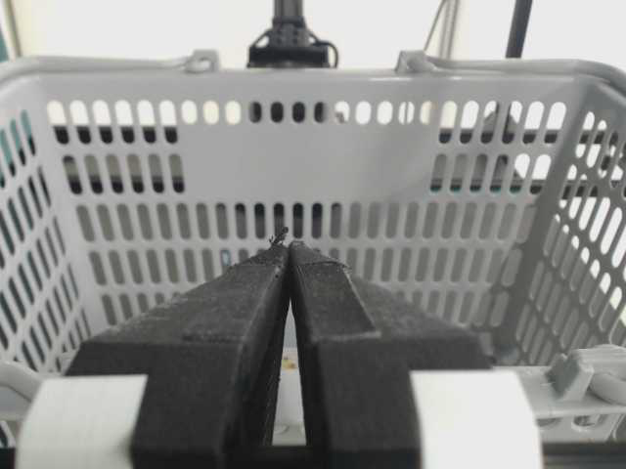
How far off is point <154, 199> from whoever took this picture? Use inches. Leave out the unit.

20.2

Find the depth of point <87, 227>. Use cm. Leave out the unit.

53.3

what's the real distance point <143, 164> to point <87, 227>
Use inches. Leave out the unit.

3.3

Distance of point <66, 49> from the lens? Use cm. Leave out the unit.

120.1

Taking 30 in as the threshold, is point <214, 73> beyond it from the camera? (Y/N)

N

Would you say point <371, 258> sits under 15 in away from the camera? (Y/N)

N

